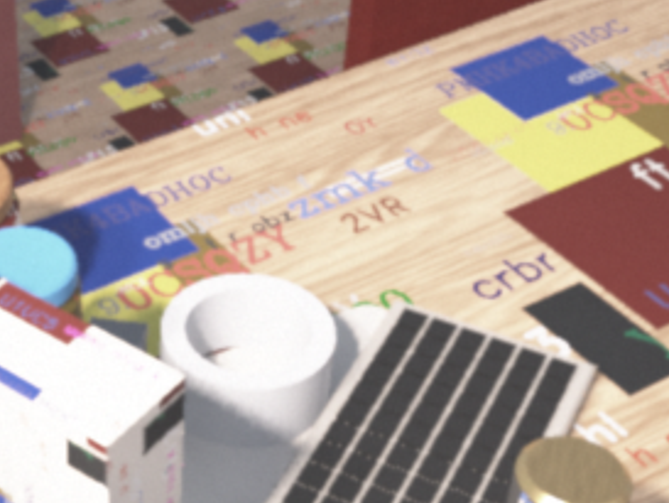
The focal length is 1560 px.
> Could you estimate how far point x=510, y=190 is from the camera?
45.0 inches or so.
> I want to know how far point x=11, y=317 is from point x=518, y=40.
Straight line: 27.3 inches.
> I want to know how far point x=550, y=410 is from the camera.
Approximately 37.1 inches.
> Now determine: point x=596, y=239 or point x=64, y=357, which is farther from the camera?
Point x=596, y=239, by depth.
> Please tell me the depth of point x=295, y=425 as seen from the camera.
I'd say 36.3 inches.
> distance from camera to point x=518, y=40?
Maybe 51.4 inches.
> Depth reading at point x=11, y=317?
Depth: 28.0 inches.
